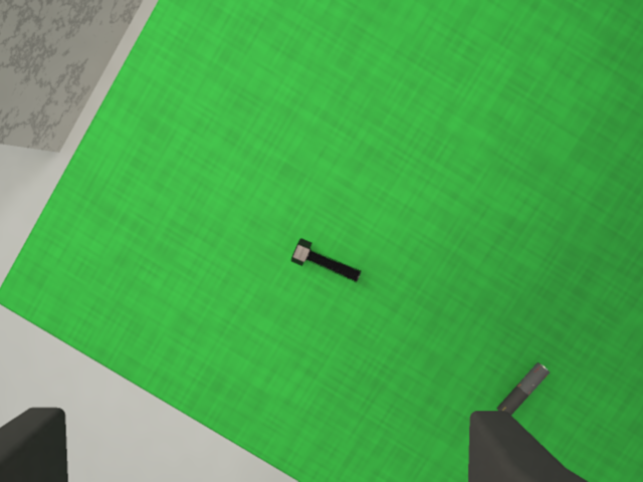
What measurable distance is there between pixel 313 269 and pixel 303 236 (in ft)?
0.081

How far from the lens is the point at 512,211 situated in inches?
16.28

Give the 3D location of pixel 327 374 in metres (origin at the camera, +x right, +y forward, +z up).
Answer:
(0.004, 0.425, -0.096)

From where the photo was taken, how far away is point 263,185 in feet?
1.358

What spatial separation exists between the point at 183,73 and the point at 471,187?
215 mm

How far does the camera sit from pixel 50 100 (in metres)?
0.999

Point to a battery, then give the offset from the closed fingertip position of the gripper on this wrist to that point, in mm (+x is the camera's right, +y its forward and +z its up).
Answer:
[523,389], offset (151, 300, -60)

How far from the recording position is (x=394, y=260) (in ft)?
1.369

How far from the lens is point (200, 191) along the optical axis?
1.361ft

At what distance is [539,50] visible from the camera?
40.4cm

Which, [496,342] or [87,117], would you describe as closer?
[496,342]

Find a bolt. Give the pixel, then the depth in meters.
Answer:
(318, 259), 0.407 meters

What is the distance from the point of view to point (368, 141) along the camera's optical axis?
411mm

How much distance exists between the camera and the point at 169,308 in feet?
1.384

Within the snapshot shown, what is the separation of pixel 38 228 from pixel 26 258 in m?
0.024

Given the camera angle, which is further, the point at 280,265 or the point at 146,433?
the point at 146,433

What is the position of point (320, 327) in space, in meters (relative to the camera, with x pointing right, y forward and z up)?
(0.000, 0.422, -0.062)

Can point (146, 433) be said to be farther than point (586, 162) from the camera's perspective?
Yes

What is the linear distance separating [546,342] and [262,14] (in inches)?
11.89
